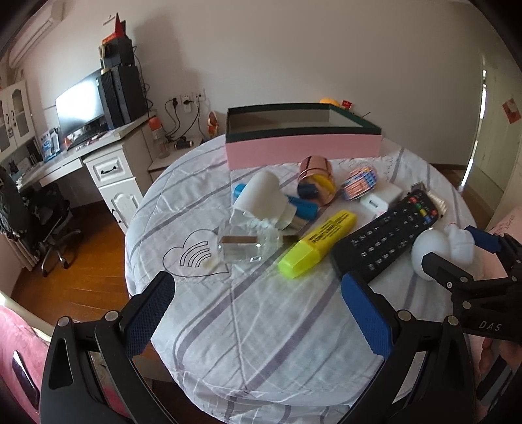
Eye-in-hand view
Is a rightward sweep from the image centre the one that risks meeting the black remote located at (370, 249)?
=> yes
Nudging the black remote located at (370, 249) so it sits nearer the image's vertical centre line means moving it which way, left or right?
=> left
